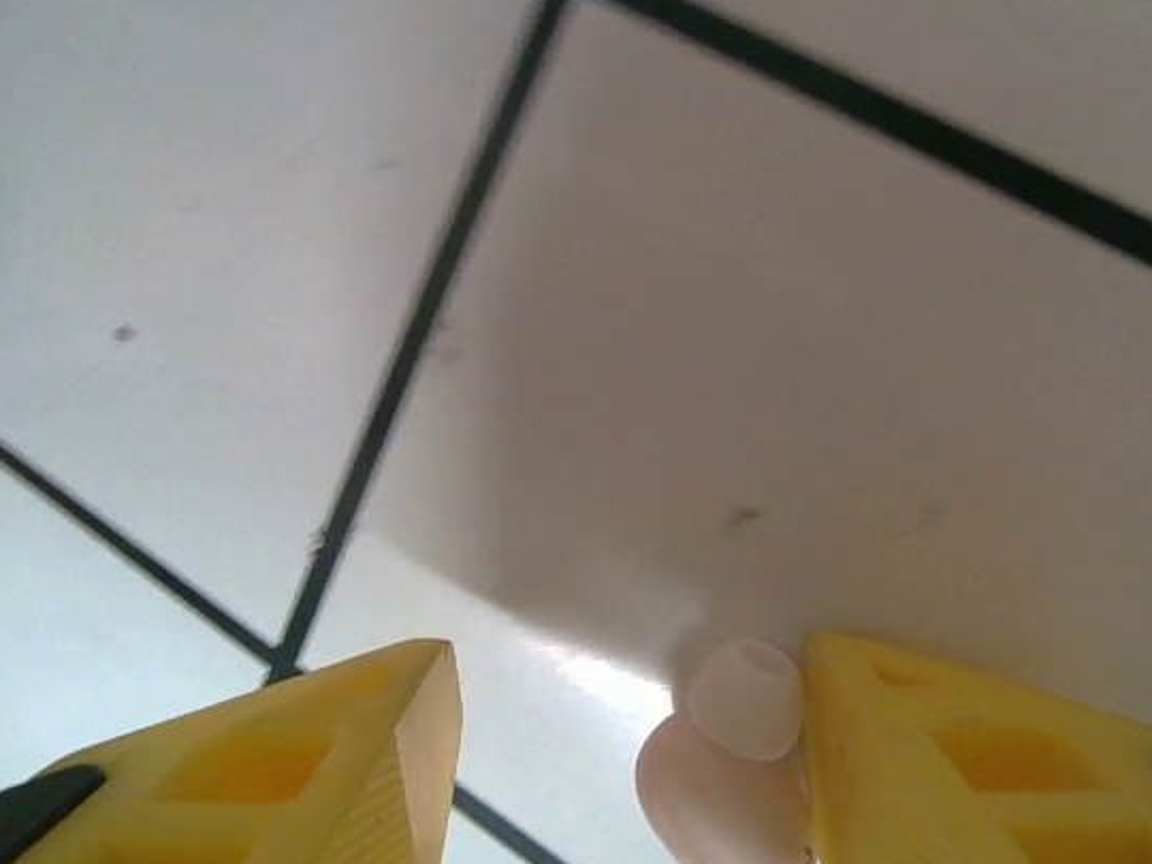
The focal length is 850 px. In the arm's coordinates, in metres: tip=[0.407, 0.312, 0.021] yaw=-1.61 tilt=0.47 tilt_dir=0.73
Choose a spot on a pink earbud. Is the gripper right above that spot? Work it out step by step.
Pink earbud: at (739, 734)
Spot straight below the gripper: (646, 653)
Error right in the picture ~ 0.012 m
Error up in the picture ~ -0.004 m
Picture right, in the arm's axes = (cos(yaw), sin(yaw)) = (cos(-1.61), sin(-1.61)) = (-0.039, -0.999)
Picture up, in the arm's axes = (-sin(yaw), cos(yaw)) = (0.999, -0.039)
Move = error right * picture right + error up * picture up = 0.012 * (-0.039, -0.999) + (-0.004) * (0.999, -0.039) = (-0.004, -0.012) m
Goal = tip + move = (0.407, 0.312) + (-0.004, -0.012) = (0.403, 0.300) m
Distance to move = sqrt((-0.004)**2 + (-0.012)**2) = 0.013 m
Lined up (within 0.02 m)? 0.013 < 0.02, so yes
